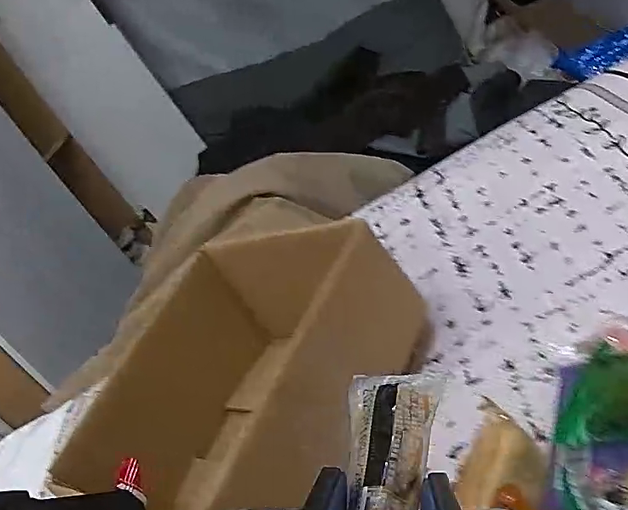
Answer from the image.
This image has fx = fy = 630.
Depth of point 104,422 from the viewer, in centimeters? 36.8 cm, roughly.
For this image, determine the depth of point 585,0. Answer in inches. Maybe 52.2 in.
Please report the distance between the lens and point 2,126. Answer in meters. Around 1.453 m.
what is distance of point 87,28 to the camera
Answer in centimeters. Point 87,28 sits about 169.7 cm away.
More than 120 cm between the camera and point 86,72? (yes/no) yes
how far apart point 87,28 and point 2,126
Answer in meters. I get 0.429 m.
